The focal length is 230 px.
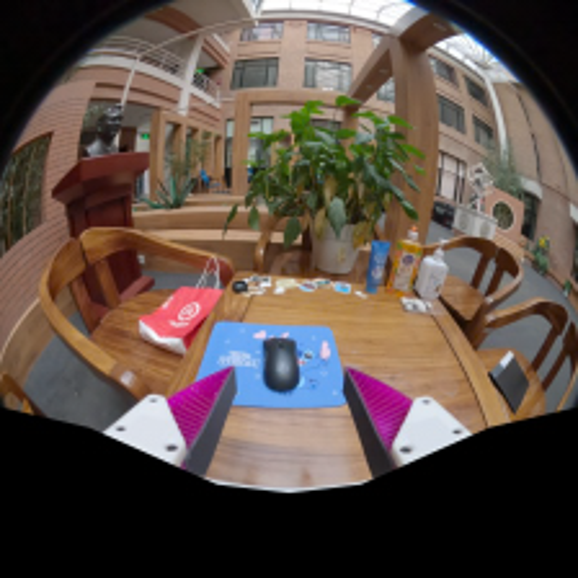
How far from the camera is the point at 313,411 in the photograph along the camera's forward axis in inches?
12.40

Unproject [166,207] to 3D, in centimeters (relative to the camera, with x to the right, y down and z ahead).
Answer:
(-166.4, -109.3, 259.2)

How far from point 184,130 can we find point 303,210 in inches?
234.83

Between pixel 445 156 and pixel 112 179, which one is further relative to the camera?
pixel 445 156

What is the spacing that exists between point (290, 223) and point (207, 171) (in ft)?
20.816

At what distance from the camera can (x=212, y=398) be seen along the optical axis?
111 millimetres

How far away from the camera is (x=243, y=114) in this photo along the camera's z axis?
3453mm

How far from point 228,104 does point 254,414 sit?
341.41 inches

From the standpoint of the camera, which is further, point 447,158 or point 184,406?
point 447,158

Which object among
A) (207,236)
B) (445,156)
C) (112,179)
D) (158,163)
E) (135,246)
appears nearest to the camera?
(135,246)

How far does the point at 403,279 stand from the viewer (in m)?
0.619

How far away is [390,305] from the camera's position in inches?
23.62

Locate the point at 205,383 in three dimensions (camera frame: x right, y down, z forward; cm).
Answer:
(-5.3, 6.0, 12.7)

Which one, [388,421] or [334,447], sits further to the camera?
[334,447]

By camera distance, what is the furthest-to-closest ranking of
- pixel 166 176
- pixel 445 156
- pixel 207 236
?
pixel 445 156 → pixel 166 176 → pixel 207 236

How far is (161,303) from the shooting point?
82.1cm

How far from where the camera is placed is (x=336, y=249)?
103.5cm

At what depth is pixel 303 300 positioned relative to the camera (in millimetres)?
600

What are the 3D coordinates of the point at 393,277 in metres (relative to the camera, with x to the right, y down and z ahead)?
(0.318, -0.034, 0.638)

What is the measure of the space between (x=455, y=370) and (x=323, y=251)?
81.8 centimetres

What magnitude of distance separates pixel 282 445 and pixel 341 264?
0.925 m

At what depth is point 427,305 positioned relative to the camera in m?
0.590

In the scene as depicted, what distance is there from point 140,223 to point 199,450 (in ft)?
9.079
